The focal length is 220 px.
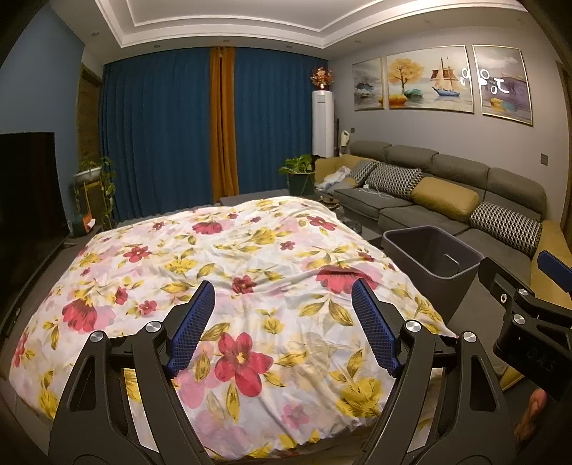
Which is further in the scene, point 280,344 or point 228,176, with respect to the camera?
point 228,176

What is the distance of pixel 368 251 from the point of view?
0.38m

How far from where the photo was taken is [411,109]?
198.1cm

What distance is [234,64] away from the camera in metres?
2.46

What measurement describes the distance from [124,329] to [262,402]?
0.20 meters

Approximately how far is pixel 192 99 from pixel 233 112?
631 mm

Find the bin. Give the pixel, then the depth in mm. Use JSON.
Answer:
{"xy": [434, 250], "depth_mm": 542}

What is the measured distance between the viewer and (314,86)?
3.04 m

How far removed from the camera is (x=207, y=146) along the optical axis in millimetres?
2774

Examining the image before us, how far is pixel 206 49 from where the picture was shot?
219.9 cm

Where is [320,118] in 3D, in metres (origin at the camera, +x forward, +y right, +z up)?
(3.033, 0.564, 1.692)

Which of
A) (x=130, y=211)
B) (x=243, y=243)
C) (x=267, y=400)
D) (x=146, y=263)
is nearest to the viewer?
(x=267, y=400)

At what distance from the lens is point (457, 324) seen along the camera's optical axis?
47.4 cm

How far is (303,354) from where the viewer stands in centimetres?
21.1

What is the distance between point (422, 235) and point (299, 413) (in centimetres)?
57.1

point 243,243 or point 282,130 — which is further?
point 282,130

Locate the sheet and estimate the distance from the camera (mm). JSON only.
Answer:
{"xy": [233, 286], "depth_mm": 311}

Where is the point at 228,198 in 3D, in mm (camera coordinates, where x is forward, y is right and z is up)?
(1931, -509, 265)

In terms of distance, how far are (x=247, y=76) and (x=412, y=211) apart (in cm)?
283.2
